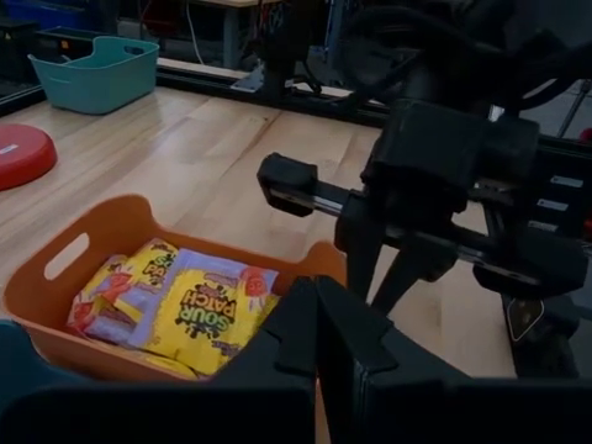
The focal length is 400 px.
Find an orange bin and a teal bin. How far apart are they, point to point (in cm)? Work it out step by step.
Orange bin: pixel (117, 226), depth ≈ 33.4 cm
Teal bin: pixel (93, 84), depth ≈ 62.9 cm
Offset across the image ≈ 27.1 cm
Depth offset = 62.9 − 33.4 = 29.5 cm
Total distance = √(offset across the image² + depth offset²) = √(27.1² + 29.5²) = 40.1 cm
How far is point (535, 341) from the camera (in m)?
0.312
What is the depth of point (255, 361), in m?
0.062
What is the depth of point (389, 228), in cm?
23.0
